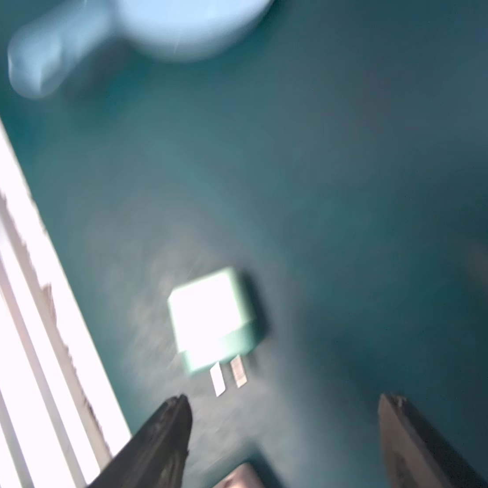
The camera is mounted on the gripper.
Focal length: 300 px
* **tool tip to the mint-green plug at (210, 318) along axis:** 8 cm.
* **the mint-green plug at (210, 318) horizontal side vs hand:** Left.
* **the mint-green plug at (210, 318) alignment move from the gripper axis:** 4 cm left; 2 cm down.
